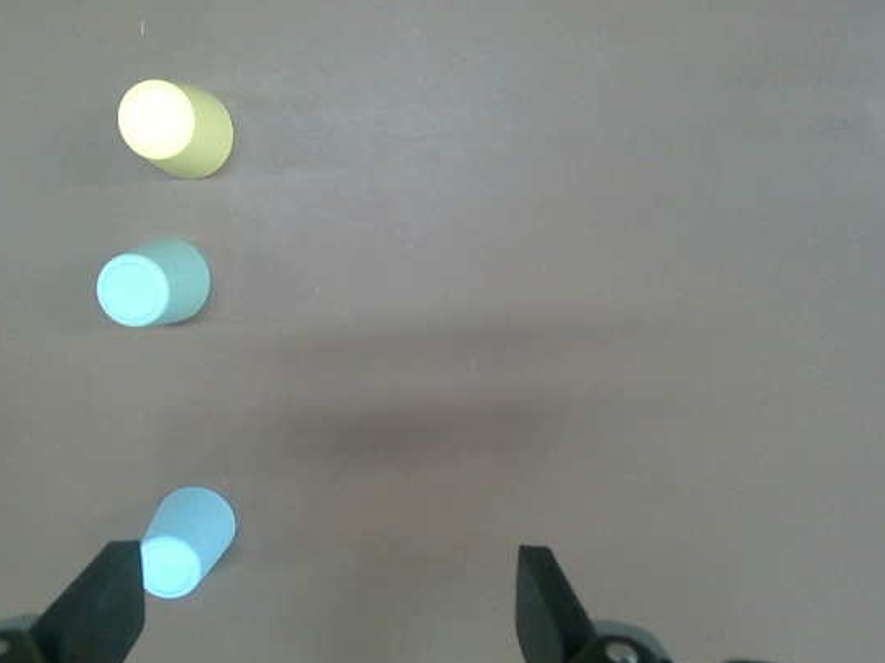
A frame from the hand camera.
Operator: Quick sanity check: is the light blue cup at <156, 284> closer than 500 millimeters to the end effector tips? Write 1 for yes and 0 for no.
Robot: 1
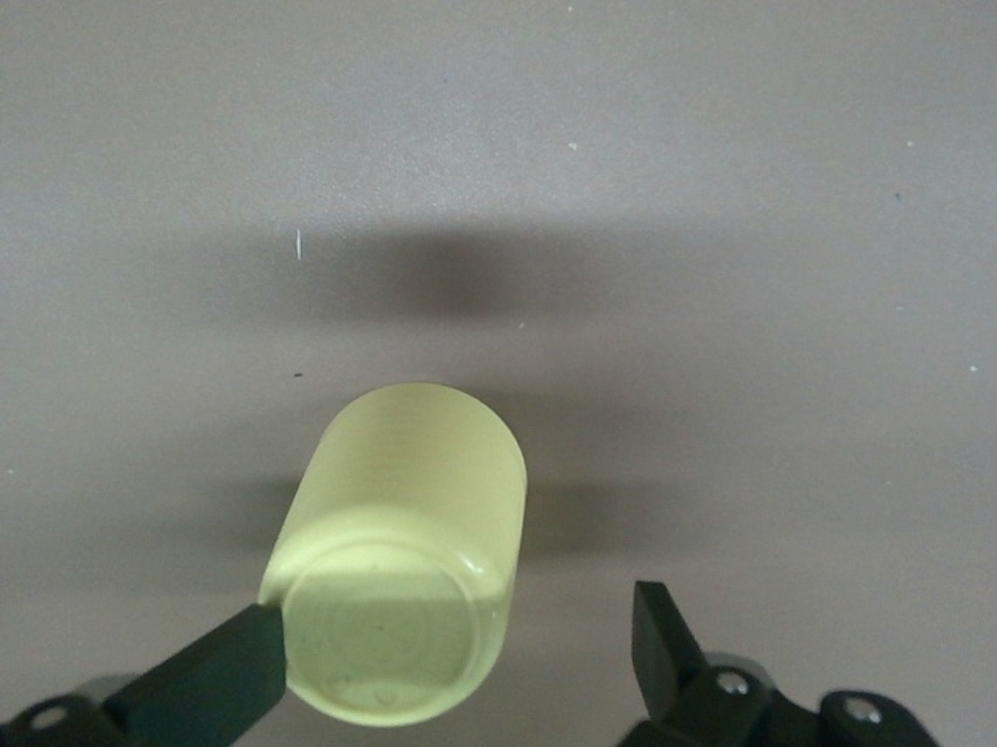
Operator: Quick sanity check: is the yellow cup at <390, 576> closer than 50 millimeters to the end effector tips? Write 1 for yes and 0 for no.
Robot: 1
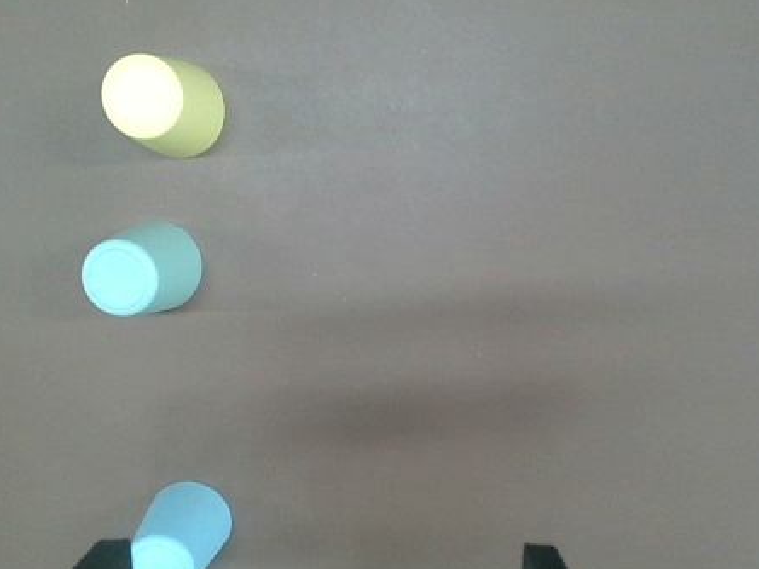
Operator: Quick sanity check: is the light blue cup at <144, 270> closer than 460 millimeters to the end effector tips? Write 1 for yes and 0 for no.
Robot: 1
